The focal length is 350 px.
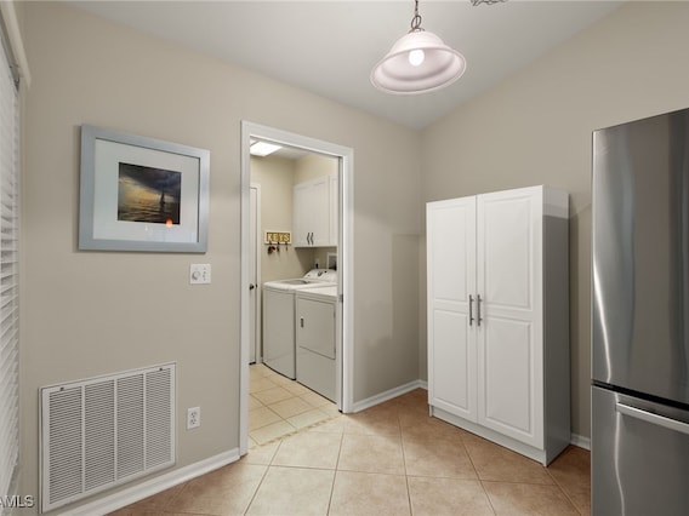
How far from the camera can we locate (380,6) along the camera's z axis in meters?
1.99

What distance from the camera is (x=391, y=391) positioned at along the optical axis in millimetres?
3203

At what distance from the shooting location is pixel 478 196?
8.13 feet

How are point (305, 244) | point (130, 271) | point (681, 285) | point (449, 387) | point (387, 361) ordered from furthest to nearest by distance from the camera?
point (305, 244) > point (387, 361) > point (449, 387) > point (130, 271) > point (681, 285)

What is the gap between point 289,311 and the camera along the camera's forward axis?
3603 millimetres

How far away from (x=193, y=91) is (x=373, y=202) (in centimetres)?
160

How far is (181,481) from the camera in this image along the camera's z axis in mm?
1961

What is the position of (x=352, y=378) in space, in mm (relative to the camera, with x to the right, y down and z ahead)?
(63, 995, 2876)

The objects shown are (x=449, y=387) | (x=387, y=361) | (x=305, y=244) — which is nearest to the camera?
(x=449, y=387)

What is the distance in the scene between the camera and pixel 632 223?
53.7 inches

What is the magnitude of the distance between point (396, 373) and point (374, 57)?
2.62m

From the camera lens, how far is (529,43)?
96.8 inches

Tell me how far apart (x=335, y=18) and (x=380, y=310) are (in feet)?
7.18

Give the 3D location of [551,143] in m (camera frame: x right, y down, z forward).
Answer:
(1.51, -0.84, 2.58)

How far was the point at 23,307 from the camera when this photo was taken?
1541 millimetres

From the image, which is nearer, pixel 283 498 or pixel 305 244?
pixel 283 498

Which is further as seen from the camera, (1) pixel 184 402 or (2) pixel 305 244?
(2) pixel 305 244

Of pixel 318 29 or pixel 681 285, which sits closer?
pixel 681 285

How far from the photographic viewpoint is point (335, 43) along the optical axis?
7.31 ft

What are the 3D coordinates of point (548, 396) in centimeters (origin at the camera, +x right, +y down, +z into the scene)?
(128, 87, 221)

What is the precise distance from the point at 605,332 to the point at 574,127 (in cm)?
168

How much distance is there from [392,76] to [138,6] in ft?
4.38

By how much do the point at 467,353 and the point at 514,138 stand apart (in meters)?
1.71
